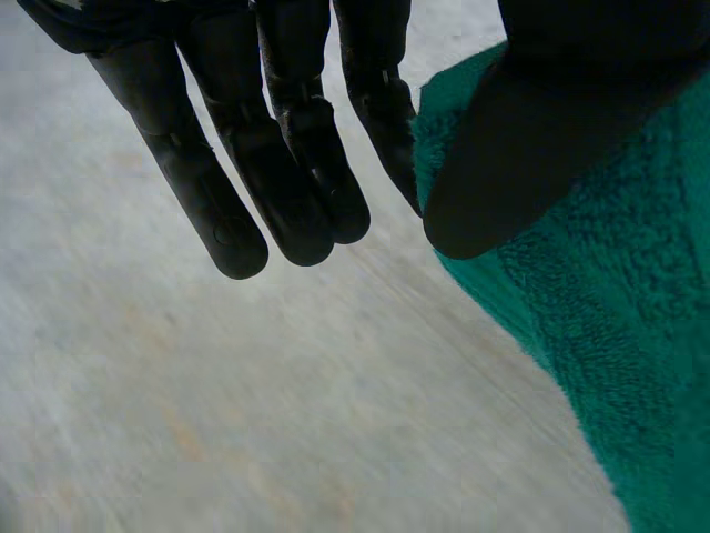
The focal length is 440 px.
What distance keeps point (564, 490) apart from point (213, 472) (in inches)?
16.89

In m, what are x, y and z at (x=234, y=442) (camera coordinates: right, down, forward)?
(-0.154, 0.219, 0.551)

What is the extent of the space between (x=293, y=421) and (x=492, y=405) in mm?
259

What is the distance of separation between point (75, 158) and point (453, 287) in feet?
2.22

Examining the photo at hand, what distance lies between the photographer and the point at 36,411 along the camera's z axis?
571mm

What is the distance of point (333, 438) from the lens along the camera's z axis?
1.811 feet

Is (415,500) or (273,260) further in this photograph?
(273,260)

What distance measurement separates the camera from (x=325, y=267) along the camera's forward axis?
0.66 m

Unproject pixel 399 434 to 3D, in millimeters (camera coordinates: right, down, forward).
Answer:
(56, 209, 553)

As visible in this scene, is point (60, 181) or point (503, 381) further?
point (60, 181)

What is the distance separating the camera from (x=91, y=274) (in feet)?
2.15

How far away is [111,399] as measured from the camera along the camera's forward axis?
0.58m

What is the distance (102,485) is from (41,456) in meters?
0.09

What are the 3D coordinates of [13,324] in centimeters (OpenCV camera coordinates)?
(-49.4, 7.9, 62.3)

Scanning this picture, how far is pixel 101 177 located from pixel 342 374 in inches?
20.92

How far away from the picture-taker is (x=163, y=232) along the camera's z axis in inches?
26.99

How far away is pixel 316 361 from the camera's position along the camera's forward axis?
1.950 feet

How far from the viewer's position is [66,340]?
2.008 feet

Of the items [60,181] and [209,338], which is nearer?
[209,338]

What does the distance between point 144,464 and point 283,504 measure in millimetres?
183

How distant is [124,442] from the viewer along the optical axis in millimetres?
553
